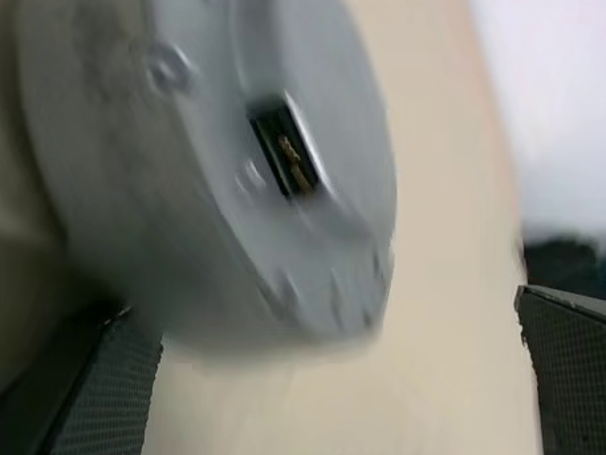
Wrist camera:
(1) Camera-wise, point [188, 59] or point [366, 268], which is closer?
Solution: point [188, 59]
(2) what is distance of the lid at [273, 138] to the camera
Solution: 8.2 cm
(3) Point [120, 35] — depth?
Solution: 6.7 cm
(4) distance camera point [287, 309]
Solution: 8.0 cm
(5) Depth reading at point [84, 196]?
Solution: 7.3 cm
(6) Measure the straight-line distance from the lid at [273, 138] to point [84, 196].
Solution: 2.9 cm
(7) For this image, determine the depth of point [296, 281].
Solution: 8.2 cm
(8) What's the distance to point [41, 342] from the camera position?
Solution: 8.1 cm
